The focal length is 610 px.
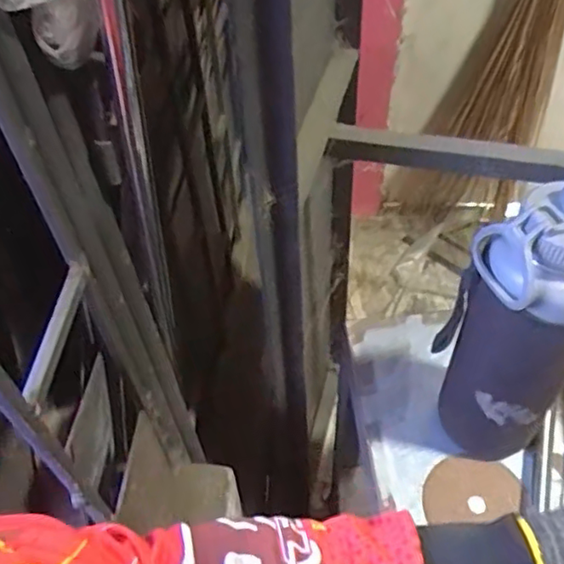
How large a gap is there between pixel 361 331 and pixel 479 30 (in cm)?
79.0

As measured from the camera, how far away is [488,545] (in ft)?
1.07

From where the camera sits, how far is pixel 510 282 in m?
0.41

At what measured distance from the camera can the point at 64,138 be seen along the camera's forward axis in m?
0.40

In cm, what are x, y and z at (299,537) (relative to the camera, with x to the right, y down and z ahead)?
(1.1, 14.7, 34.9)

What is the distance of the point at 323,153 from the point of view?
0.60 meters

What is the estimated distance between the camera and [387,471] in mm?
560

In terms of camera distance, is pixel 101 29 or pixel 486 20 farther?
pixel 486 20

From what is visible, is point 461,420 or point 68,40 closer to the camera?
point 68,40

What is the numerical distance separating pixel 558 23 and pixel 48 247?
953 millimetres

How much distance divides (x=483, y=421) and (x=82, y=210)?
0.40 m

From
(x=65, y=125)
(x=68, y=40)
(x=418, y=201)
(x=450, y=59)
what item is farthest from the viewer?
(x=418, y=201)

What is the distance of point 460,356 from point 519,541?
0.24m

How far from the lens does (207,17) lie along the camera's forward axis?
3.091 ft

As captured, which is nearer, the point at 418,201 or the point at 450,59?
the point at 450,59

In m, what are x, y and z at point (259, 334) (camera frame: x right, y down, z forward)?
(-0.042, 0.100, 1.151)

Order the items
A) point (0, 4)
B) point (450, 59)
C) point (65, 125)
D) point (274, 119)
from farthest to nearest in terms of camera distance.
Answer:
point (450, 59) > point (274, 119) > point (65, 125) > point (0, 4)

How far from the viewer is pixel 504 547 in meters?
0.32

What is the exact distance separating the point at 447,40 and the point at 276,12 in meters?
0.91

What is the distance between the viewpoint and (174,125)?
709mm

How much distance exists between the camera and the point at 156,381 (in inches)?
24.93

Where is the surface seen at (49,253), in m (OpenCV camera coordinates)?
(-0.214, -0.027, 0.571)

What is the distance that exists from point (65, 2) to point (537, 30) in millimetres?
977
